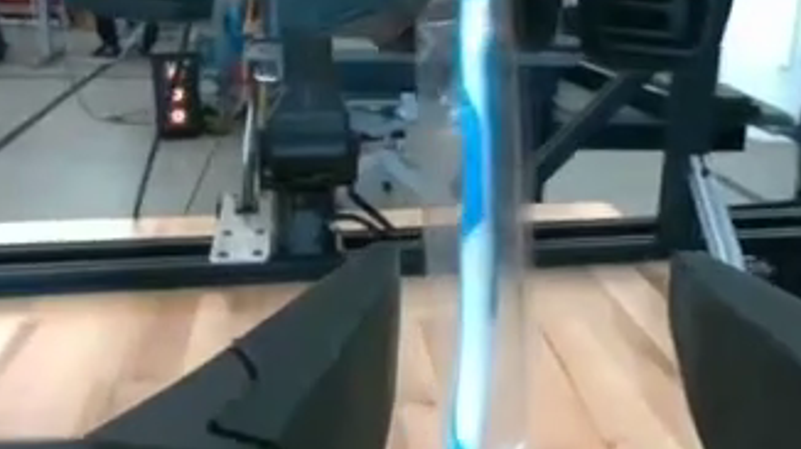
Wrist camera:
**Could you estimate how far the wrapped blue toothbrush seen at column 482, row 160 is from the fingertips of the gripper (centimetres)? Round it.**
It measures 5 cm.

